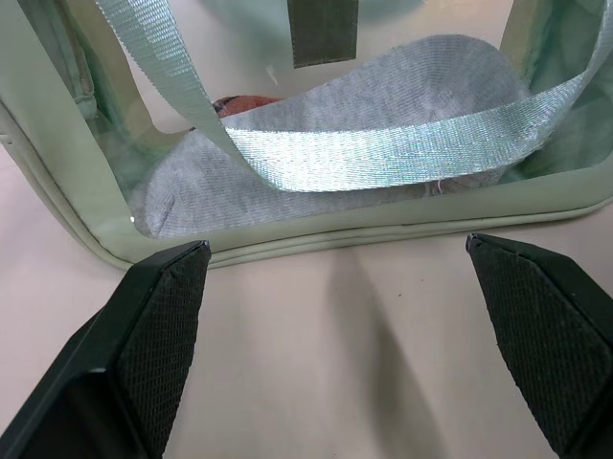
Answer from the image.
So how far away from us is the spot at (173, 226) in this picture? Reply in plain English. The estimated depth of the spot at (173, 226) from the camera is 16.0 cm.
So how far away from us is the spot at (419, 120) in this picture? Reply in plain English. The estimated depth of the spot at (419, 120) from the camera is 15.9 cm.
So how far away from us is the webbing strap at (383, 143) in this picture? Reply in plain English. The estimated depth of the webbing strap at (383, 143) from the camera is 14.1 cm.
